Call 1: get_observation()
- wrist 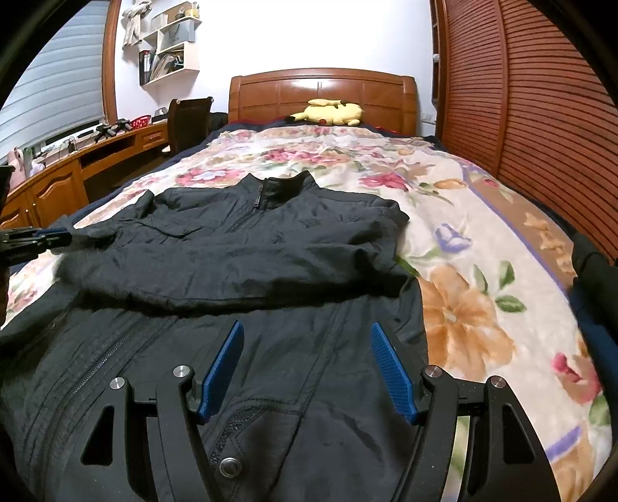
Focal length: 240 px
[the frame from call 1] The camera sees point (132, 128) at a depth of 118.0 centimetres.
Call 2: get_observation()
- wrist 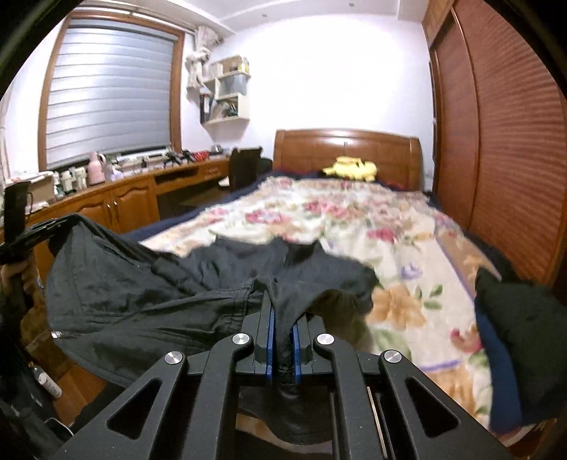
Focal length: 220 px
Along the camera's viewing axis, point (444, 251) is 62.5 centimetres out.
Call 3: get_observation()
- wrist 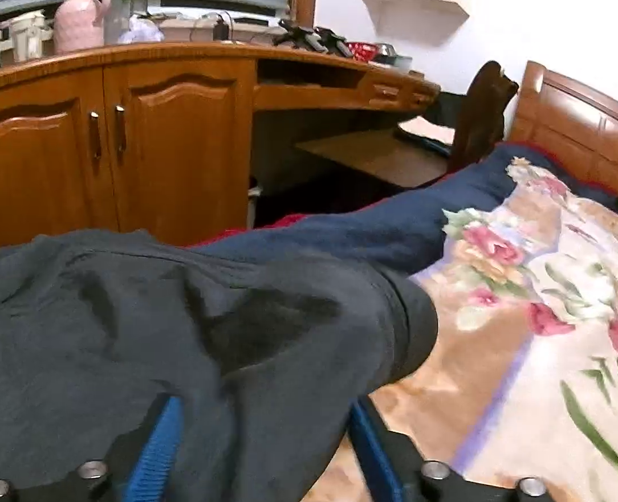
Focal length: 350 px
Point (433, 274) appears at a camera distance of 32.0 centimetres.
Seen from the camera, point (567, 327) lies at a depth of 27.9 centimetres.
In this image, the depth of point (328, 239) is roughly 32.9 centimetres.
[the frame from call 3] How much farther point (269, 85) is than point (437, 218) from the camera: 38.0 centimetres.
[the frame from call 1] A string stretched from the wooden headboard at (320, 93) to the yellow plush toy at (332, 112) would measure 25.0 centimetres.
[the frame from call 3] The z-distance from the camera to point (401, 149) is 113.4 centimetres.
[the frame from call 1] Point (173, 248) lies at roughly 26.5 centimetres from the camera.
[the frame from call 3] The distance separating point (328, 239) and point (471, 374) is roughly 17.5 centimetres.
